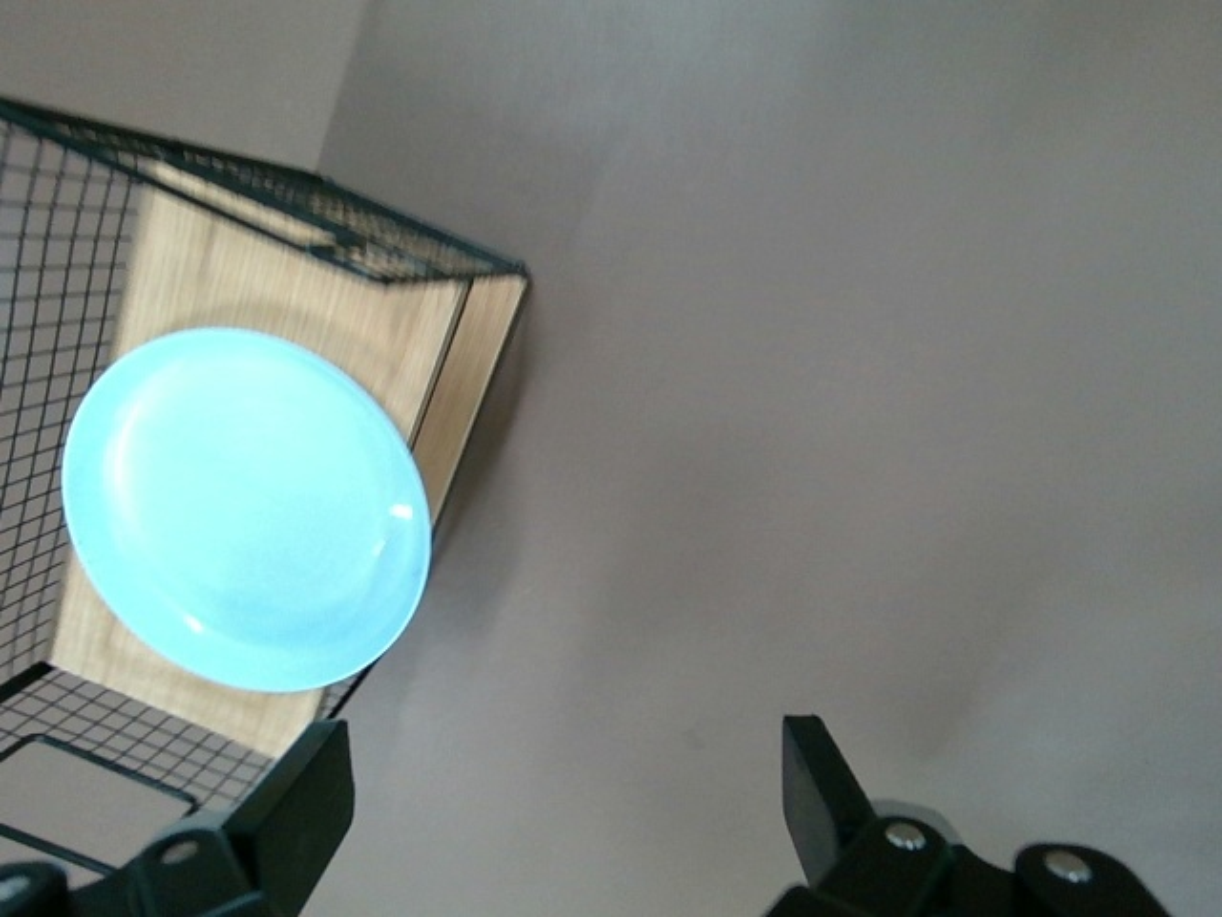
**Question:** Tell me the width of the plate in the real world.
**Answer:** ~18.1 cm

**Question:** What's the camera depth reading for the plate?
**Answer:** ~36.4 cm

